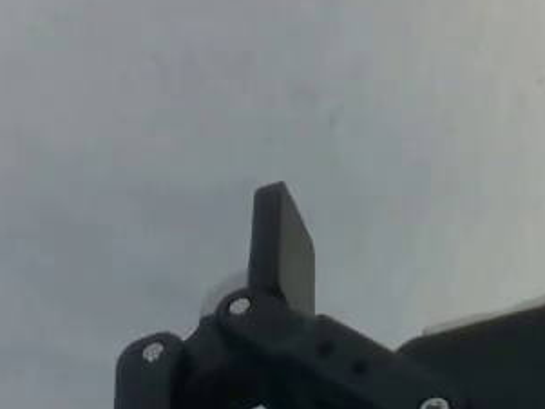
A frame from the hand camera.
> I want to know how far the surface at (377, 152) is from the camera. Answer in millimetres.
456 mm, roughly.
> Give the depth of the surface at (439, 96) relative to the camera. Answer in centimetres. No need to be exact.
About 44 cm from the camera.
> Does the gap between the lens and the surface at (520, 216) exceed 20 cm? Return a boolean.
True
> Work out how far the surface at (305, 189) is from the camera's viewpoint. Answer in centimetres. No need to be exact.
That's 47 cm.
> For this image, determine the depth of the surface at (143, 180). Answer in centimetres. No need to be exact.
47 cm.
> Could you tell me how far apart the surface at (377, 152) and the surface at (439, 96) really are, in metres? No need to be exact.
They're about 0.04 m apart.
